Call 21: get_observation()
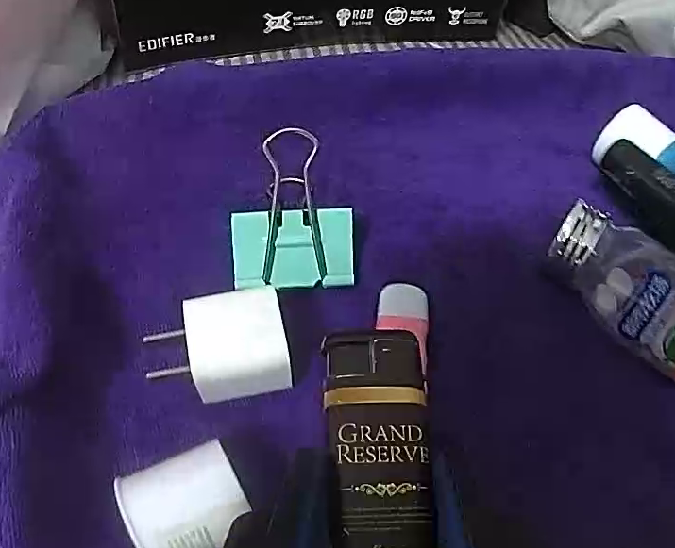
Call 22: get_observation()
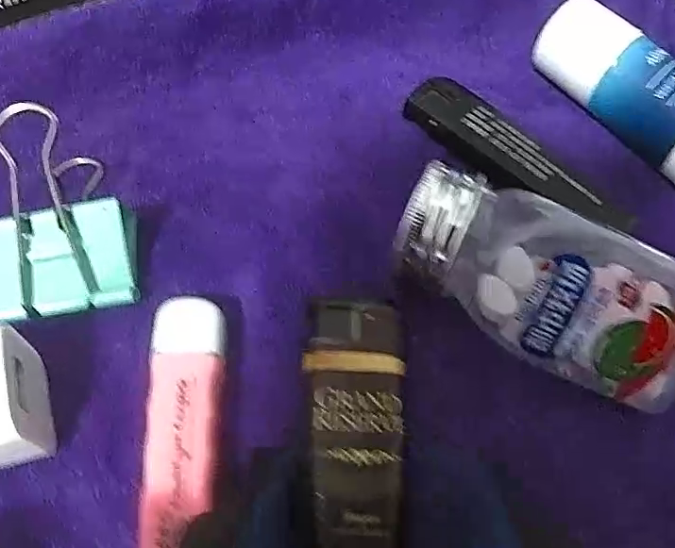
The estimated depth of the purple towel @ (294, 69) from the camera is 182 millimeters.
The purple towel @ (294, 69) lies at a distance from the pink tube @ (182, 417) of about 118 millimeters.
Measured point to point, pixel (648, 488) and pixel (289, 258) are 110 millimeters apart.
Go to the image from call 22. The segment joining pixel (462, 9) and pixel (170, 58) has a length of 102 millimeters.
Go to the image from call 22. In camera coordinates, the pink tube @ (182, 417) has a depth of 116 millimeters.
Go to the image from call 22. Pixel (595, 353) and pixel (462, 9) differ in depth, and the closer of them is pixel (595, 353).
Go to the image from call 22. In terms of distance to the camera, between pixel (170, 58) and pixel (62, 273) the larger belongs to pixel (170, 58).
